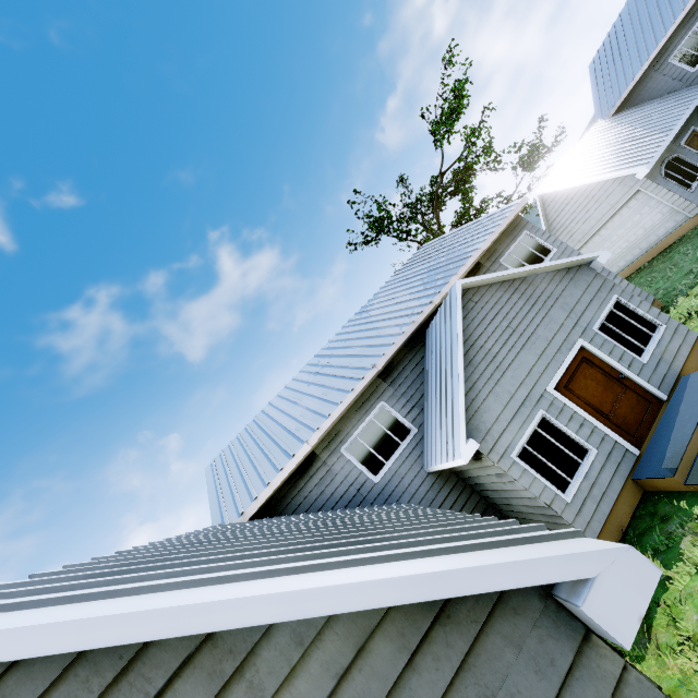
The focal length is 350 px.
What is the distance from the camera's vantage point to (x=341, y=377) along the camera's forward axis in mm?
11758

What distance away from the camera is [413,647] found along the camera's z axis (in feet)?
6.89

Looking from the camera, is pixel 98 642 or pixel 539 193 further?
pixel 539 193

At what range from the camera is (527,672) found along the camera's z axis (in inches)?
81.4

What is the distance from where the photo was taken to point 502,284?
29.8 ft

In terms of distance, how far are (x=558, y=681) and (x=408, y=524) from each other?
2189 millimetres

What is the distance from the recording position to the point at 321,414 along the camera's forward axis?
10.5 metres

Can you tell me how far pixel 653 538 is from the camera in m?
6.36

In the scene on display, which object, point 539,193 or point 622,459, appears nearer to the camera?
point 622,459

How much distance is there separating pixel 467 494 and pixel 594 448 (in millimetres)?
3647

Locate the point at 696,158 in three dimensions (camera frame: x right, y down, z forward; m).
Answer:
(15.86, -8.69, 15.94)

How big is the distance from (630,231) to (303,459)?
19.3m

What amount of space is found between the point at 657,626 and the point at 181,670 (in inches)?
270

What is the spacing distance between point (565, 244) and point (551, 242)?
1.80ft

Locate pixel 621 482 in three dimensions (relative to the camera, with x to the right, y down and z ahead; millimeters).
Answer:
(5683, 2790, 7289)

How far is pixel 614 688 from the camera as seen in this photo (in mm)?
2059

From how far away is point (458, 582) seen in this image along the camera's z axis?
6.52 ft

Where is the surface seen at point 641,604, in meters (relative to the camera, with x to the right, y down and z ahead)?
(1.66, 1.45, 1.98)

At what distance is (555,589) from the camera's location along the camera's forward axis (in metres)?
2.22

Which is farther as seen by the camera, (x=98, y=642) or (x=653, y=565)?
(x=653, y=565)

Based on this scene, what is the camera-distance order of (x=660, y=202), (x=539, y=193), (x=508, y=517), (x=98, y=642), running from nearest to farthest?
1. (x=98, y=642)
2. (x=508, y=517)
3. (x=660, y=202)
4. (x=539, y=193)

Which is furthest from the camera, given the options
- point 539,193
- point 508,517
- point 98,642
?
point 539,193

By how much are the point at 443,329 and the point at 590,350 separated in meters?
3.48
